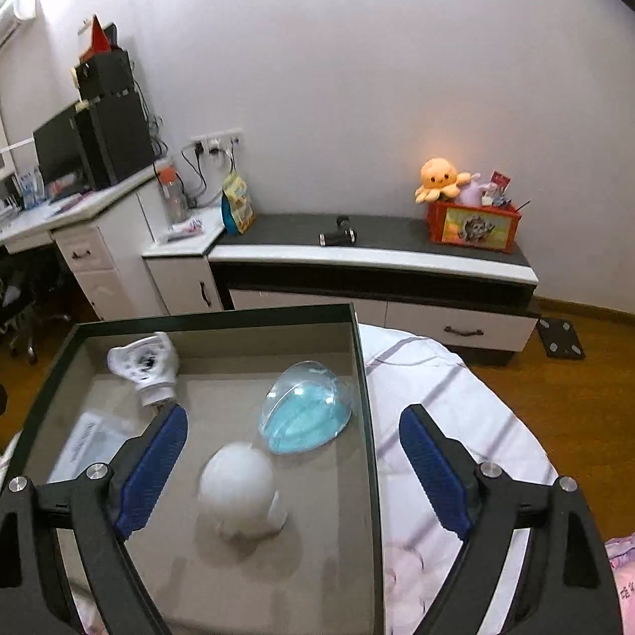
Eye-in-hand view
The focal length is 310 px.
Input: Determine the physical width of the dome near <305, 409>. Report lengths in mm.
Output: roughly 74 millimeters
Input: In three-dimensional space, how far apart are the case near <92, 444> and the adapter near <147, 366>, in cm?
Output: roughly 8.2 centimeters
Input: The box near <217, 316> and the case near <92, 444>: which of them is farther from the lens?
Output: the box
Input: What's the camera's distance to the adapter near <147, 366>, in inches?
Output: roughly 9.4 inches
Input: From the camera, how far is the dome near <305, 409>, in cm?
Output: roughly 22.2 centimeters
